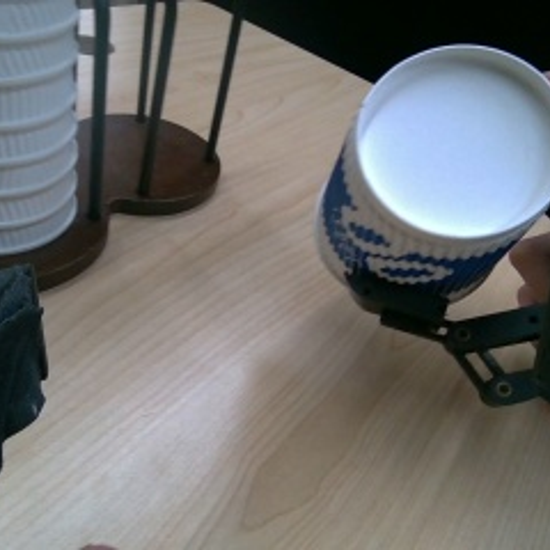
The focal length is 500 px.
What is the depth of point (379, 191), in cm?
14.8
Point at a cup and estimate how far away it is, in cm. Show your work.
Pixel: (445, 179)
Opposite edges: (392, 283), (506, 54)
Size in the image = sqrt((506 - 392)^2 + (283 - 54)^2) = 256 px
True size: about 7.9 cm
Distance from the camera = focal length * true size / size in the image = 500 * 7.9 / 256 = 15.4 cm
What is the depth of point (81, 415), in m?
0.198
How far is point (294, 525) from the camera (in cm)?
18.4
